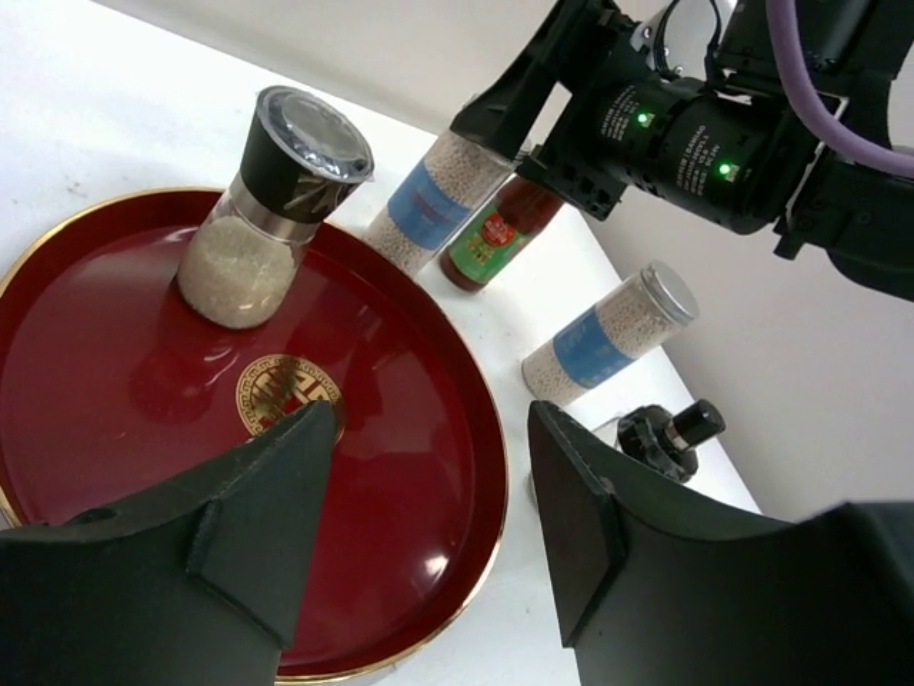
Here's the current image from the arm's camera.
Distance between end-effector fingertips and the red tray at pixel (124, 389)? Give it in meters.
roughly 0.204 meters
How much farther forward along the approach axis is the dark-lidded jar at pixel (306, 157) than the fingertips? Give it in meters.
About 0.146 meters along the axis.
The tall sauce bottle at pixel (521, 207) — how far ahead of the fingertips along the approach axis? Give it in meters.
0.306 meters in the pointing direction.
Left/right offset of the dark-lidded jar at pixel (306, 157) with respect to the end effector? Give it in meters.
Approximately 0.059 meters left.
